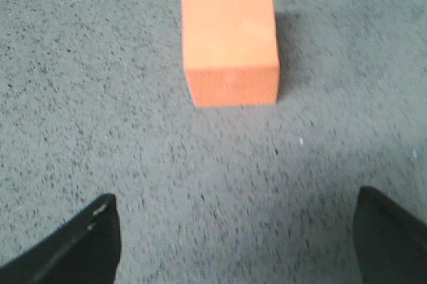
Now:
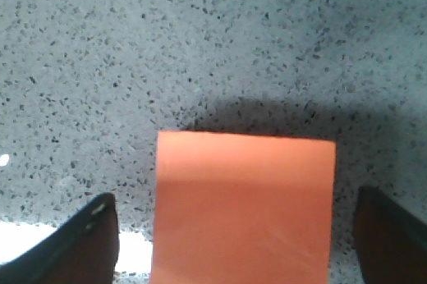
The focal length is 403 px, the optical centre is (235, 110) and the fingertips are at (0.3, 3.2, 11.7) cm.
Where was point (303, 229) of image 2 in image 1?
[259, 18]
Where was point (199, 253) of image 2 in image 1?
[208, 34]
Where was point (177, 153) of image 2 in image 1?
out of view
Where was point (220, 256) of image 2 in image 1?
[219, 35]
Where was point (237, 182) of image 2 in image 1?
[224, 2]
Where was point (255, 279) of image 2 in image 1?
[238, 43]
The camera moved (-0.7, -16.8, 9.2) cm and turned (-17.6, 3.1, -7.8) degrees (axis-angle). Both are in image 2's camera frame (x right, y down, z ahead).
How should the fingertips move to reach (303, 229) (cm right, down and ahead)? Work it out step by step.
Same point in image 1: (259, 18)
Lens distortion: small
Without the rotation = (259, 18) rotated by (17.6, -3.1, 7.8) degrees = (262, -123)
Disparity in y = -123 - 229 = -352 px
Pixels from centre = -123 - 110 = -233 px
Depth = (focal length × move down - pixels from centre × move ahead) / disparity = (403 × (-16.8) - (-233) × 9.2) / (-352) = (-6770.4 - (-2143.6)) / (-352) = -4626.8 / (-352) = 13.1 cm
Right of the camera = (x - centre x) × depth / focal length = (303 - 235) × 13.1 / 403 = 2.2 cm
Down from the camera = (y - centre y) × depth / focal length = (229 - 110) × 13.1 / 403 = 3.9 cm
Offset = (right, down, depth) - fingertips = (2.2, 3.9, 13.1) - (0.3, 3.2, 11.7) = (1.9, 0.7, 1.4) cm
Is that point where the fingertips would close? maybe
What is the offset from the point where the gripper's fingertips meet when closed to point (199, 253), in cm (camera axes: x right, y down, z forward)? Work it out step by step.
Same point in image 1: (208, 34)
Lens distortion: small
Without the rotation = (208, 34) rotated by (17.6, -3.1, 7.8) degrees = (202, -112)
Disparity in y = -112 - 253 = -365 px
Pixels from centre = -112 - 110 = -222 px
Depth = (focal length × move down - pixels from centre × move ahead) / disparity = (403 × (-16.8) - (-222) × 9.2) / (-365) = (-6770.4 - (-2042.4)) / (-365) = -4728 / (-365) = 13.0 cm
Right of the camera = (x - centre x) × depth / focal length = (199 - 235) × 13.0 / 403 = -1.2 cm
Down from the camera = (y - centre y) × depth / focal length = (253 - 110) × 13.0 / 403 = 4.6 cm
Offset = (right, down, depth) - fingertips = (-1.2, 4.6, 13.0) - (0.3, 3.2, 11.7) = (-1.5, 1.4, 1.3) cm
Is that point where the fingertips would close? maybe
